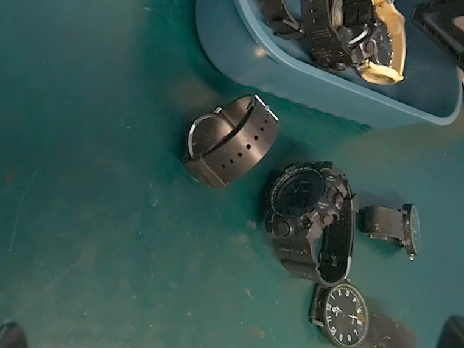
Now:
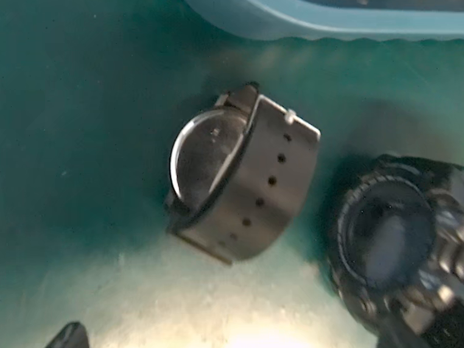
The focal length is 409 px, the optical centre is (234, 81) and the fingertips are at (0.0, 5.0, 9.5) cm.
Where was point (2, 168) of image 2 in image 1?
[96, 114]
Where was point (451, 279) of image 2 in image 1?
[333, 206]
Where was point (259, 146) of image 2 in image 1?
[253, 120]
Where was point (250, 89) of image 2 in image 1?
[237, 103]
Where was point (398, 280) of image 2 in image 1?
[307, 210]
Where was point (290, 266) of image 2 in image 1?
[241, 219]
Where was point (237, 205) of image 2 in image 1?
[235, 147]
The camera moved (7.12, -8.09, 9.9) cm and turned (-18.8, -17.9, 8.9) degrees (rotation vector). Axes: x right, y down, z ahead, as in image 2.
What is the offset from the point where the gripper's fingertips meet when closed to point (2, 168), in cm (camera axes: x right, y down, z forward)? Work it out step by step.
In image 1: (96, 114)
Lens distortion: small
Without the rotation = (96, 114) rotated by (18.8, 17.9, -8.9) degrees = (224, -10)
Parallax in x = 224 − 2 = 222 px
Pixels from centre = 224 − 234 = -10 px
Depth = (focal length × move right − pixels from centre × move ahead) ÷ parallax = (409 × 7.12 − (-10) × 9.9) ÷ 222 = (2912.08 − (-99)) ÷ 222 = 3011.08 ÷ 222 = 13.6 cm
Right of the camera ≈ -7.7 cm
Down from the camera ≈ 2.7 cm
From the fingertips = (right, down, depth) − fingertips = (-7.7, 2.7, 13.6) − (0.0, 5.0, 9.5) = (-7.7, -2.3, 4.1) cm
Between the fingers? no
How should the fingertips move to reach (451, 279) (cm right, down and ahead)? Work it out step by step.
In image 1: (333, 206)
Lens distortion: small
Without the rotation = (333, 206) rotated by (18.8, 17.9, -8.9) degrees = (488, 46)
Parallax in y = 46 − 279 = -233 px
Pixels from centre = 46 − 81 = -35 px
Depth = (focal length × move down − pixels from centre × move ahead) ÷ parallax = (409 × (-8.09) − (-35) × 9.9) ÷ (-233) = (-3308.81 − (-346.5)) ÷ (-233) = -2962.31 ÷ (-233) = 12.7 cm
Right of the camera ≈ 6.8 cm
Down from the camera ≈ 5.7 cm
From the fingertips = (right, down, depth) − fingertips = (6.8, 5.7, 12.7) − (0.0, 5.0, 9.5) = (6.8, 0.7, 3.2) cm
Between the fingers? no
